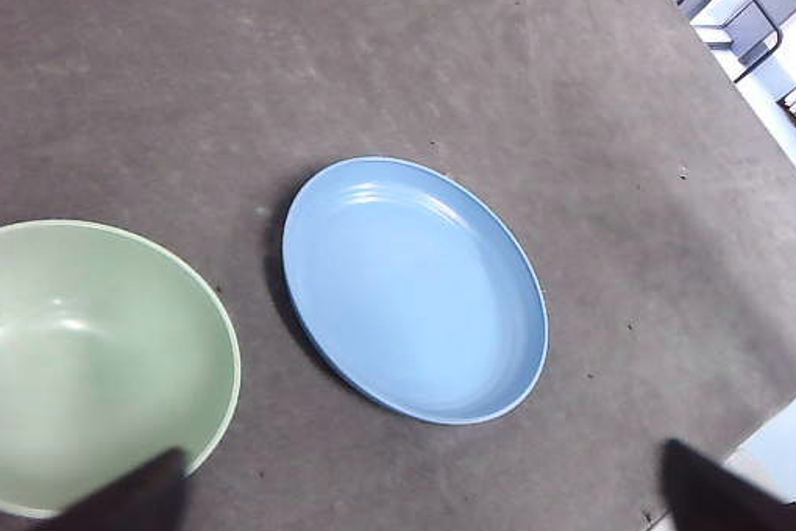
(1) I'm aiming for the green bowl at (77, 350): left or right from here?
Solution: Left
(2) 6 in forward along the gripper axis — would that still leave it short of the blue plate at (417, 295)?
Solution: Yes
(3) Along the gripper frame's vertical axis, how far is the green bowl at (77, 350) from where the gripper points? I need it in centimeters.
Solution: 8.1 cm down
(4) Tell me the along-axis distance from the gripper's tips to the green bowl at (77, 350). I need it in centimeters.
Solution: Approximately 21.9 cm
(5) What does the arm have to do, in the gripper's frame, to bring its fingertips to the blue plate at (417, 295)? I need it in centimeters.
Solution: 0.8 cm left, 10.0 cm down and 34.6 cm forward
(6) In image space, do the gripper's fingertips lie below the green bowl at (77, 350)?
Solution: Yes
